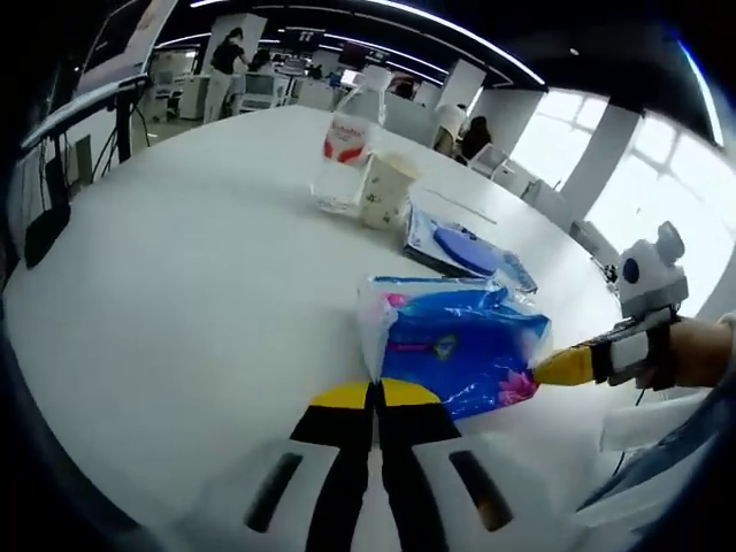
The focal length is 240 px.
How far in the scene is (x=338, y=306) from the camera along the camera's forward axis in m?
0.193

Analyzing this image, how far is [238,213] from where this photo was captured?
226 mm

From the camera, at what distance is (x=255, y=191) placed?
0.265 meters

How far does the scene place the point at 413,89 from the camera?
452.0 cm

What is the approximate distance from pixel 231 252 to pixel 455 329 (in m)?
0.189

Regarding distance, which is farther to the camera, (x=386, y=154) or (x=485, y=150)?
(x=485, y=150)

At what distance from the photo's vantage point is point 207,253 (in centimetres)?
17.6

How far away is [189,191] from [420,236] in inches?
11.91

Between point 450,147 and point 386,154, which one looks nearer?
point 386,154

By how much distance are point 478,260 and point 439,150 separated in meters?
2.788

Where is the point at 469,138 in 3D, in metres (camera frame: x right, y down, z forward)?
(1.183, -1.697, 2.537)

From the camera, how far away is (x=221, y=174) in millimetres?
269

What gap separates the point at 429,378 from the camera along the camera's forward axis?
13.0 centimetres

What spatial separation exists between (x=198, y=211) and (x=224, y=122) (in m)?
0.436

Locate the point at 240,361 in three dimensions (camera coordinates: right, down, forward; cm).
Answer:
(-8.6, 5.6, 13.1)

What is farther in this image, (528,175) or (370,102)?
(528,175)

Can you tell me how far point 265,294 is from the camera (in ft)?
0.569

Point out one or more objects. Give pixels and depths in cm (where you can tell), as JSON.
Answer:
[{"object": "paper cup", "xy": [385, 190], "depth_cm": 25.4}, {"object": "blue plastic tissue pack", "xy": [454, 345], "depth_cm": 13.3}, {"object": "white table", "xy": [174, 288], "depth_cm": 14.0}, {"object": "water bottle", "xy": [346, 151]}]
